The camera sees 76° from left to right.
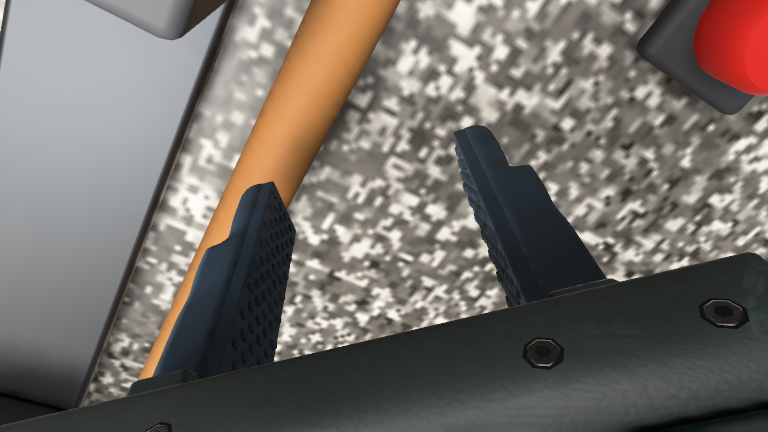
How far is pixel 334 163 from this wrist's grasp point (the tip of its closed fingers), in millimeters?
46

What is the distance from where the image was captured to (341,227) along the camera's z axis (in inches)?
8.29

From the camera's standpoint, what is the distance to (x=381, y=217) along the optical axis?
20.9 centimetres

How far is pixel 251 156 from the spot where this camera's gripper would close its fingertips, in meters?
0.046

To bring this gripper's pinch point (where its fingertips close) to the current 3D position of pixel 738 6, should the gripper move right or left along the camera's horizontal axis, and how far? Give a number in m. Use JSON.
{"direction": "right", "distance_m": 0.111}

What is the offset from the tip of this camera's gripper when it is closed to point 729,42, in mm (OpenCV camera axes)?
(109, -42, -4)

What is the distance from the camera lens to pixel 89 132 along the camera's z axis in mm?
169

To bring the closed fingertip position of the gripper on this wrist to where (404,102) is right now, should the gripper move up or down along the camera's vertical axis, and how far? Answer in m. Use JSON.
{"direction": "up", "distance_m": 0.032}

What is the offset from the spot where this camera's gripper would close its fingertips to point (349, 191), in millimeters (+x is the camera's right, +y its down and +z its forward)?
(-10, 0, 49)

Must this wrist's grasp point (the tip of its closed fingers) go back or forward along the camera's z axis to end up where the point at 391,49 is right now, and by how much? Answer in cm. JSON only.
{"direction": "forward", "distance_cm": 1.9}

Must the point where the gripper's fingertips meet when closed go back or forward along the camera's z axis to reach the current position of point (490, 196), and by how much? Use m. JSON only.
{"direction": "back", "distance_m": 0.041}

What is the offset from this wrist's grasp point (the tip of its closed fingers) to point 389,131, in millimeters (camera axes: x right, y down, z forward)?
(6, -22, 35)

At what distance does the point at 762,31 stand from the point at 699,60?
23mm

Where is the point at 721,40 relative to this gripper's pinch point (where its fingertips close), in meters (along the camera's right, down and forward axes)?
(0.109, -0.044, -0.001)

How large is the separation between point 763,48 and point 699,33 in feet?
0.068

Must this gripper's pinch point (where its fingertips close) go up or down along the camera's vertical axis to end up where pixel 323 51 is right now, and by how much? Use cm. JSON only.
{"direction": "up", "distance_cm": 3.9}

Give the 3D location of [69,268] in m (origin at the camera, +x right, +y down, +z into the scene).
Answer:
(-0.129, 0.021, 0.200)

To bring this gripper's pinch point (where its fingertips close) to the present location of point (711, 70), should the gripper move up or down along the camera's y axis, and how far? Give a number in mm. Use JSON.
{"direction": "up", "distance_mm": 38}

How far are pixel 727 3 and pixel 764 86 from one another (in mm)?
28

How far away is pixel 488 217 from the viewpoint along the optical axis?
10.7 centimetres
